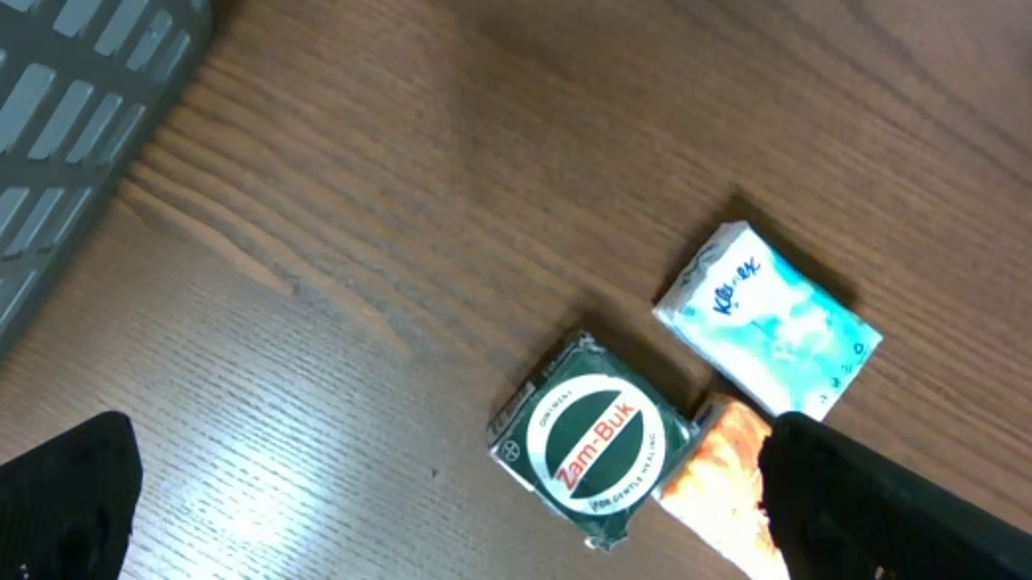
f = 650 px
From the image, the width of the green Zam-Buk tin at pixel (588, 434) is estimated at 65 millimeters.
